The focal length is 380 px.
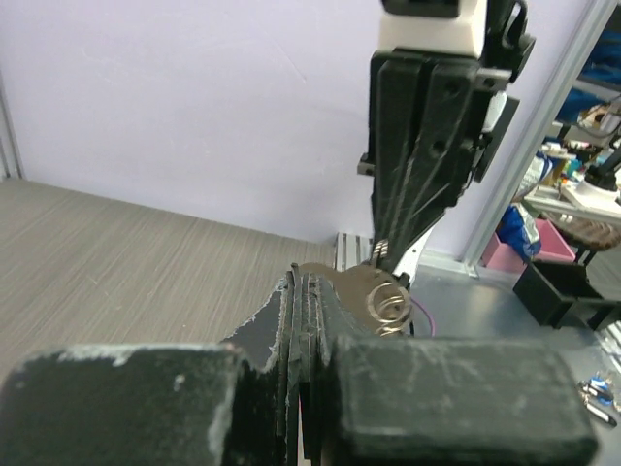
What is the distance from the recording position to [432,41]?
20.6 centimetres

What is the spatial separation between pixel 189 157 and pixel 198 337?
38.9cm

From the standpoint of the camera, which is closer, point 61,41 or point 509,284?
point 61,41

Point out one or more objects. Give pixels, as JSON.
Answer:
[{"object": "small coiled ring", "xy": [390, 309]}]

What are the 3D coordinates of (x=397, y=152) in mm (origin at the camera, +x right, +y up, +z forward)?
(50, 48, 221)

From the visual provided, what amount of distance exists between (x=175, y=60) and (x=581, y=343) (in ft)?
2.966

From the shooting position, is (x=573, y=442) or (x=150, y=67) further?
(x=150, y=67)

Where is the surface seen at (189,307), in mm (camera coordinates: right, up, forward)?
(-191, -113, 595)

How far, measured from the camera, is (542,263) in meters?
0.757

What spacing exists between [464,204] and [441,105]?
629 mm

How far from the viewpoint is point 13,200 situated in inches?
29.11

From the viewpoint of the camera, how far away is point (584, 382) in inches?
24.04

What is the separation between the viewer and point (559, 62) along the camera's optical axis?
0.623 m

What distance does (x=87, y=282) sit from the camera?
598 millimetres

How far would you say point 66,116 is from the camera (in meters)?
0.749

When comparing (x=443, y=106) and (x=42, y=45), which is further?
(x=42, y=45)

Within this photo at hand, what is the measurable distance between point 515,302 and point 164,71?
2.663ft

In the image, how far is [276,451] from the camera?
0.057 metres
